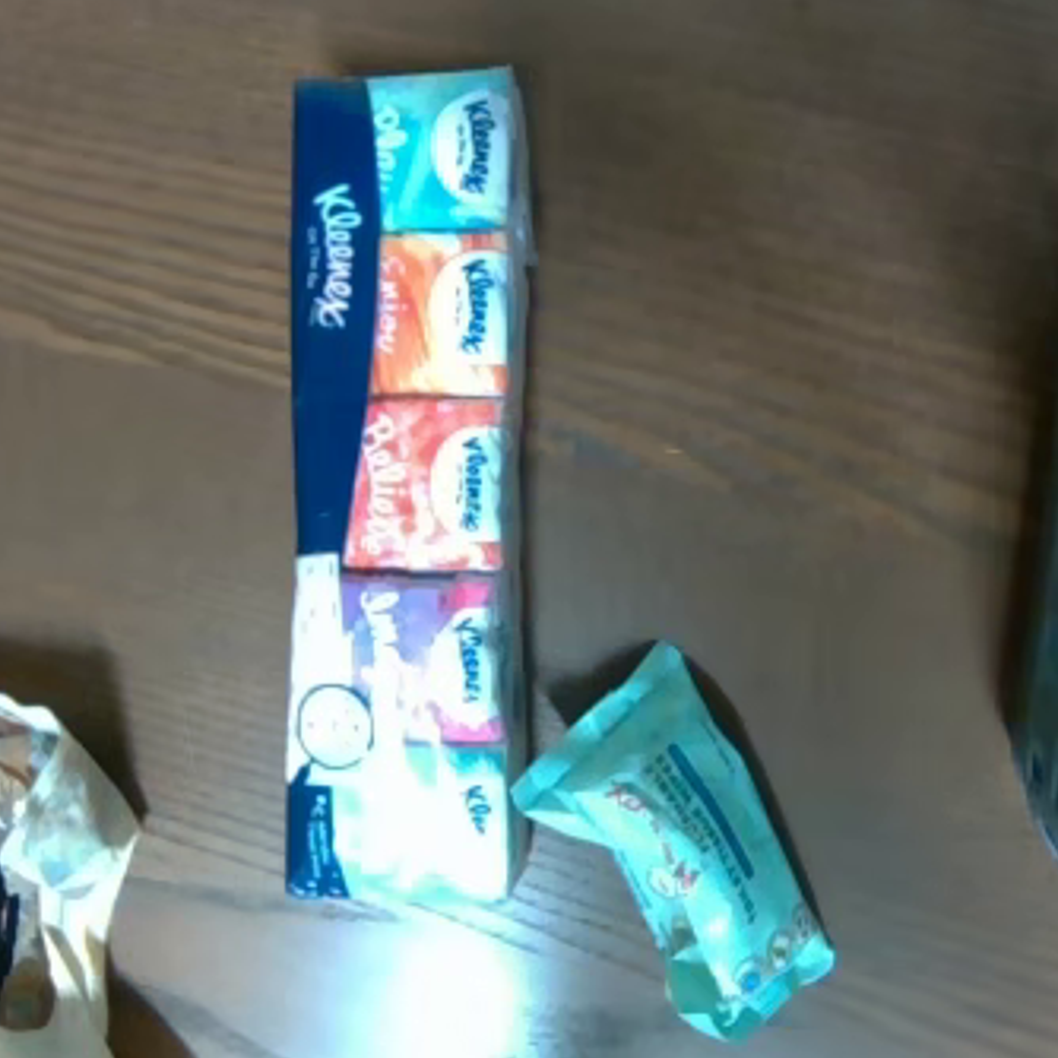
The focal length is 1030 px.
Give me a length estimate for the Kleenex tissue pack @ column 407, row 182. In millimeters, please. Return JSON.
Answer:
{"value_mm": 263}
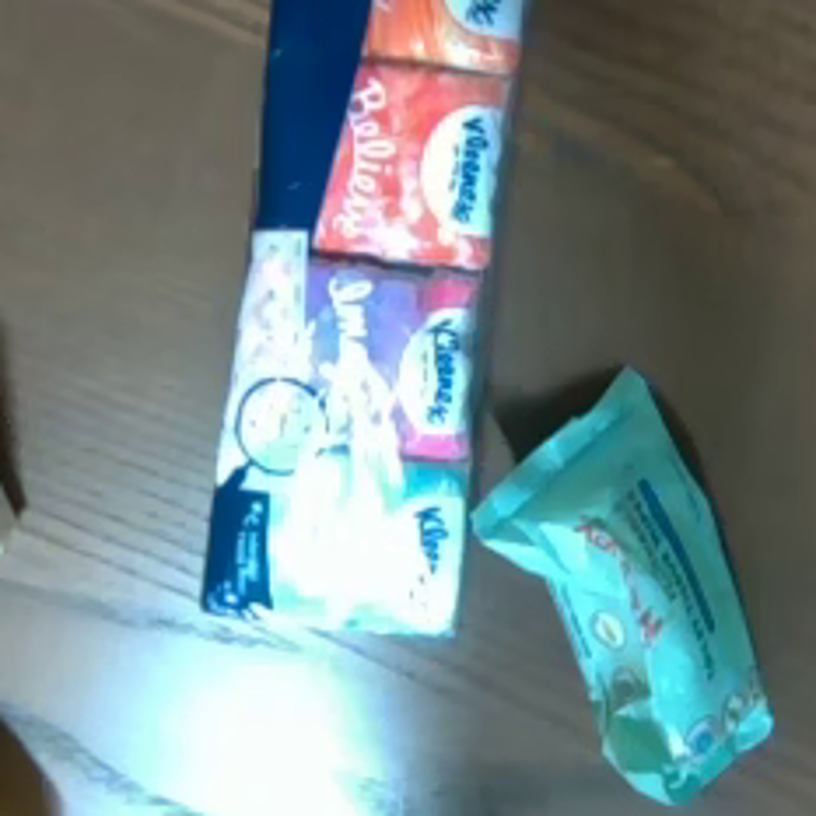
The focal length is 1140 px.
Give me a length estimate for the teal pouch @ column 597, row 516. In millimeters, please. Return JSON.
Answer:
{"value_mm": 115}
